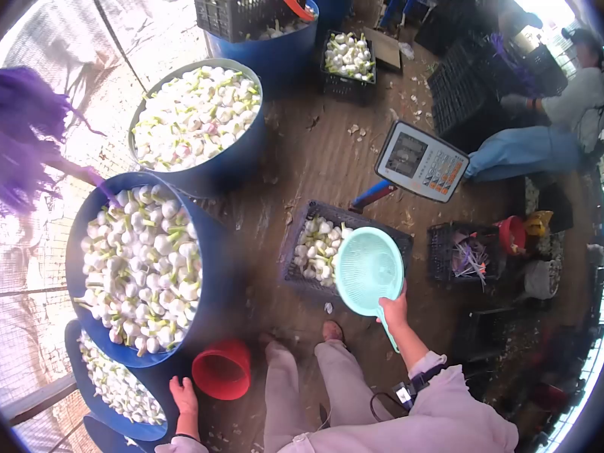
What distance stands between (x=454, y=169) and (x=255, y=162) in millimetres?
887

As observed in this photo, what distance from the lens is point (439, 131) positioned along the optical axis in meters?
1.21

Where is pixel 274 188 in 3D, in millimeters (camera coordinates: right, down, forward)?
(-132, -185, 1105)

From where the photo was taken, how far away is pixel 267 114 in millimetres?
1141

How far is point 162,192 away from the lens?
0.61m

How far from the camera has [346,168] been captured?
115.4cm

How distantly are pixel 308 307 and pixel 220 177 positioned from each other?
0.75 meters

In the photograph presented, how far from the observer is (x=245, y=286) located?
101.0 centimetres

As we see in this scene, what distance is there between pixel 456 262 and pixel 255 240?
41.85 inches

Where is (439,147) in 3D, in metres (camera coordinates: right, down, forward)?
(0.341, -0.193, 0.477)

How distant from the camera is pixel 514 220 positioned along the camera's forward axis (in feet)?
3.38

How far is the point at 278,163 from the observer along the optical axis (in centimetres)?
112.1

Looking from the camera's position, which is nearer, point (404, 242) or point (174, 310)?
point (174, 310)

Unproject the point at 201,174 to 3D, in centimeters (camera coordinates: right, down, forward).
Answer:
(-49.8, -25.4, 105.8)

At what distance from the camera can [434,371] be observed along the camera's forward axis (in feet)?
1.04

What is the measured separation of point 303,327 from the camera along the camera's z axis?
1021mm

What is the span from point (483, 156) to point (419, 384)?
128.2cm

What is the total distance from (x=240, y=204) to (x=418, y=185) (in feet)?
2.61

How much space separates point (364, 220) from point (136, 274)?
0.83m
